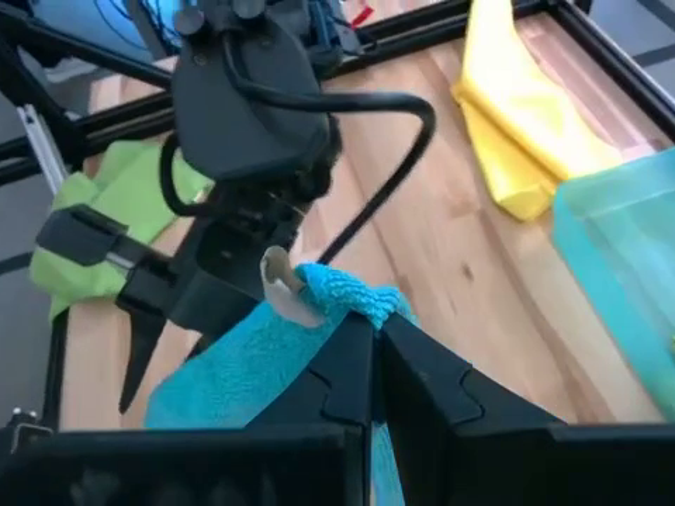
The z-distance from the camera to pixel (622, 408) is 384 millimeters.
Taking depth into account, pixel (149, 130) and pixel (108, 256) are 496 millimeters apart.
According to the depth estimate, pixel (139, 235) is 567 millimeters from the camera.
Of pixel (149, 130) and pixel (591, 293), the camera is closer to pixel (591, 293).
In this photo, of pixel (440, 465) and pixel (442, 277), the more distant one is pixel (442, 277).
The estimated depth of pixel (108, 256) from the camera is 241 millimeters.
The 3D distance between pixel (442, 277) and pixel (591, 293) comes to 141 millimeters.
